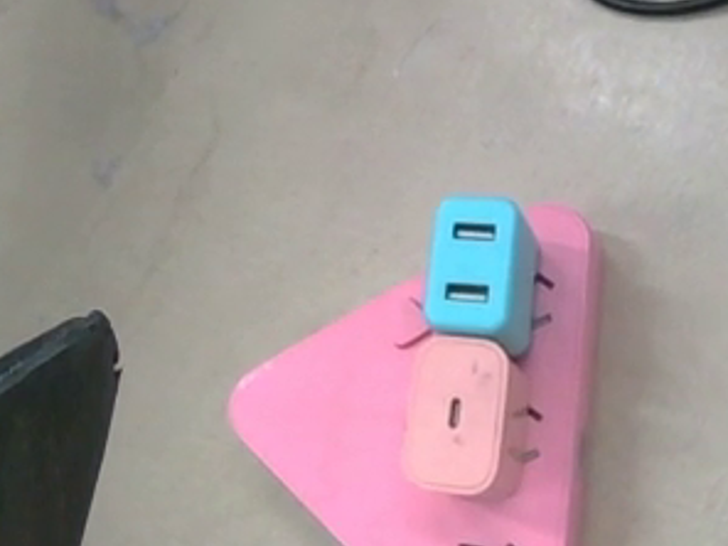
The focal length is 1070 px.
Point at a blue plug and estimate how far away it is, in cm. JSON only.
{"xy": [483, 257], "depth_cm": 30.5}
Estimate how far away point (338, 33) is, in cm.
45.5
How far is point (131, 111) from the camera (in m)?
0.489
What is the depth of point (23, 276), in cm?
48.2
